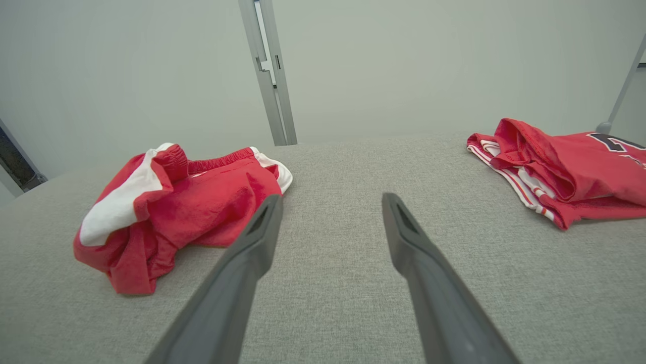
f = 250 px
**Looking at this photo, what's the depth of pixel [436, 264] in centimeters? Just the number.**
7.2

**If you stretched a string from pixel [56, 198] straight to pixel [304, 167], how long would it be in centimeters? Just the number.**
43.4

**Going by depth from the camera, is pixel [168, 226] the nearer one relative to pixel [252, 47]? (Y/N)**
Y

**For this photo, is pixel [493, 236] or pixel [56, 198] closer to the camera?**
pixel [493, 236]

